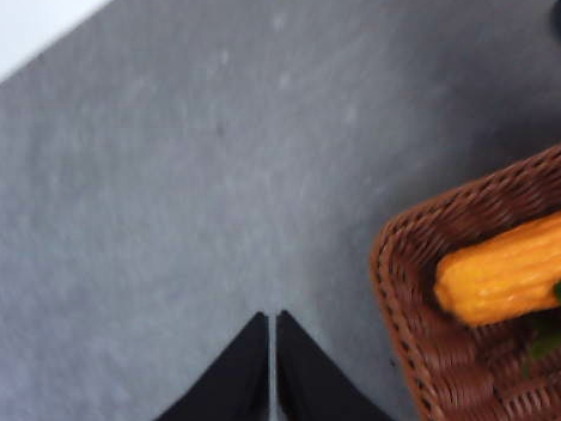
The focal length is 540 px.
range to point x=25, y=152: 662 mm
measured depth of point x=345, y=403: 86 mm
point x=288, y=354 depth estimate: 104 mm
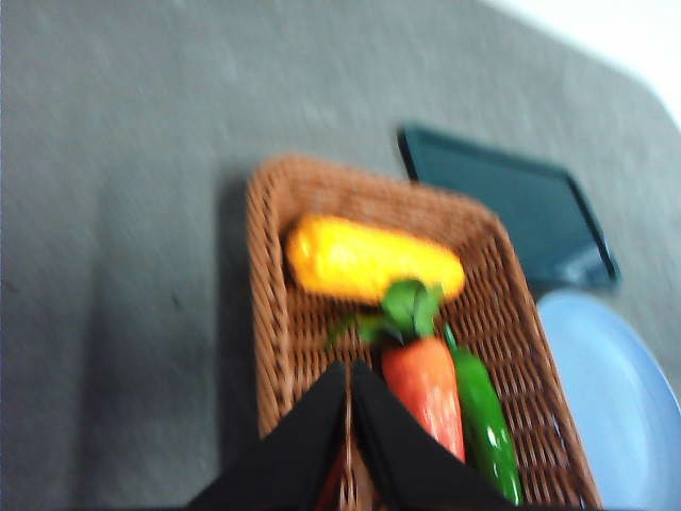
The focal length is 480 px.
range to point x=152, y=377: 241 mm
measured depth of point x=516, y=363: 315 mm
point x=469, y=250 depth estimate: 358 mm
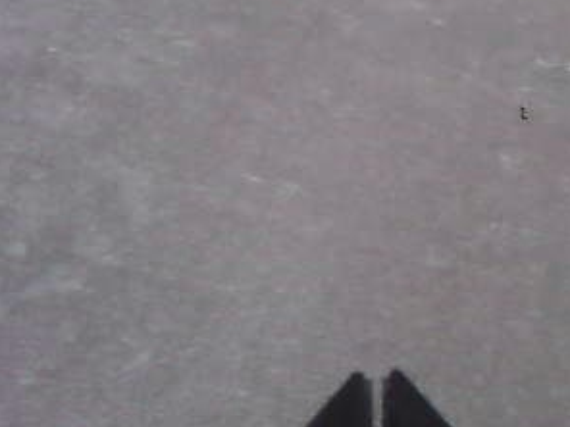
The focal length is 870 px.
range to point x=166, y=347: 299 mm
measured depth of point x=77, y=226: 345 mm
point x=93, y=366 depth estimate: 288 mm
